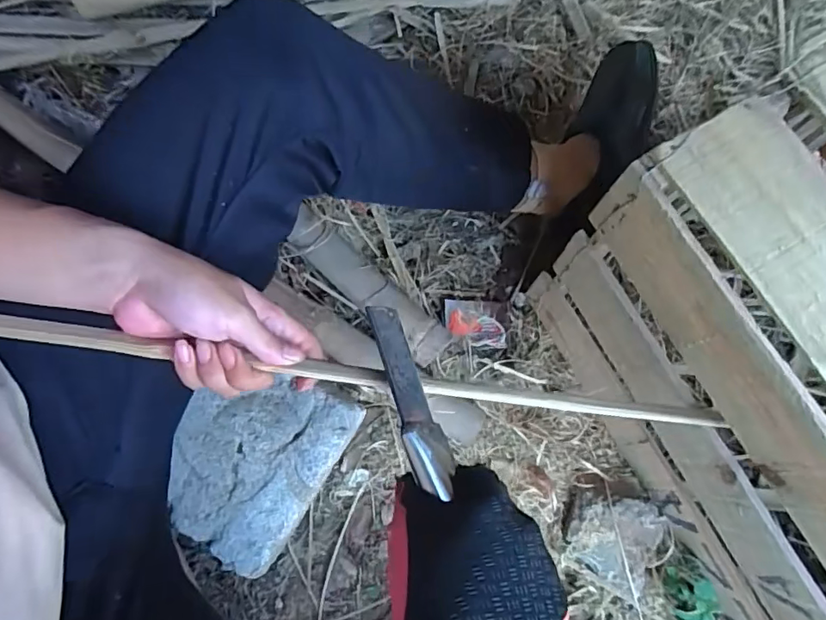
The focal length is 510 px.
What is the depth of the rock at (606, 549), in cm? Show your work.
Edge pixels: (648, 502), (615, 595)
Real size: about 10.9 cm
Size in pixels = sqrt((648 - 615)^2 + (595 - 502)^2) = 99 px
Distance from the camera = focal length * real size / size in pixels = 510 * 10.9 / 99 = 56.2 cm
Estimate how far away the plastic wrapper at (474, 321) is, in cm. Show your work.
Edge pixels: (444, 319), (507, 319)
Real size: about 8.3 cm
Size in pixels = 507 - 444 = 63 px
Distance from the camera = focal length * real size / size in pixels = 510 * 8.3 / 63 = 67.2 cm
